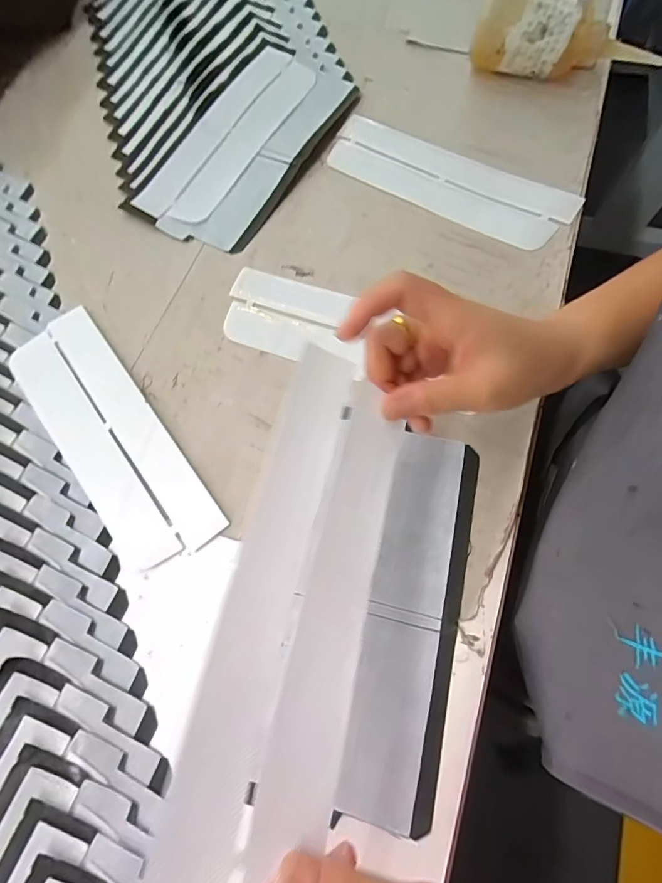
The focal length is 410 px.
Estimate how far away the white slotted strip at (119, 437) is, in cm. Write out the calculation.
Endpoints: (41, 331), (190, 553)
Real size ≈ 19.9 cm
Apparent size = √((190 - 41)² + (553 - 331)²) = 267 px
Depth = focal length · real size / apparent size = 410 · 19.9 / 267 = 30.6 cm
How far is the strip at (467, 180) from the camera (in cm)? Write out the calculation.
Endpoints: (335, 140), (568, 225)
Real size ≈ 22.0 cm
Apparent size = √((568 - 335)² + (225 - 140)²) = 248 px
Depth = focal length · real size / apparent size = 410 · 22.0 / 248 = 36.4 cm
